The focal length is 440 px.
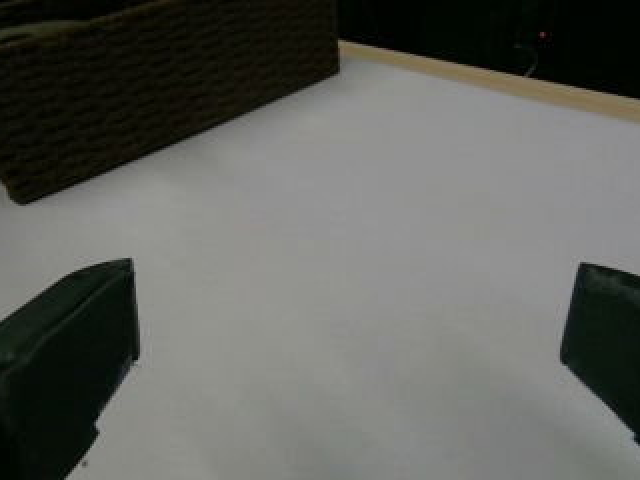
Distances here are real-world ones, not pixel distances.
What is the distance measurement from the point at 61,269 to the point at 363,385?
9.08 inches

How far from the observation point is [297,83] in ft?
1.60

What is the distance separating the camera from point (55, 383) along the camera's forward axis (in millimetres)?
62

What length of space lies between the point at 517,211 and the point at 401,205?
0.08m

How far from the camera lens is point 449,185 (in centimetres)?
32.5

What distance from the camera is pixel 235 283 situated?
0.27m

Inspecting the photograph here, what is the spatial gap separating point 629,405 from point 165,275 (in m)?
0.26

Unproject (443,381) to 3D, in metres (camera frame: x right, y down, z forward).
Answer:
(0.057, 0.066, 0.205)

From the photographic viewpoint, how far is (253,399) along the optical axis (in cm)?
20.8

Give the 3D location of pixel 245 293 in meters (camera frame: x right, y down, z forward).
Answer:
(-0.046, 0.032, 0.264)

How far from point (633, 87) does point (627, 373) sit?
163.3cm

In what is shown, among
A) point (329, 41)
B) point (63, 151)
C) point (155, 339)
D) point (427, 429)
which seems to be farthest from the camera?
point (329, 41)

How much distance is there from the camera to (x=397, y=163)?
356mm

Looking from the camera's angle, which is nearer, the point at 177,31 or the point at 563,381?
the point at 563,381

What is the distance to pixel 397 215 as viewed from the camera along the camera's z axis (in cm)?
30.4

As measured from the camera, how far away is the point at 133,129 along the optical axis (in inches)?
15.61

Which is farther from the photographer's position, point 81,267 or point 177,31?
point 177,31

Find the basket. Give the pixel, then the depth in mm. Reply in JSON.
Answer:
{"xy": [133, 81], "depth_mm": 380}
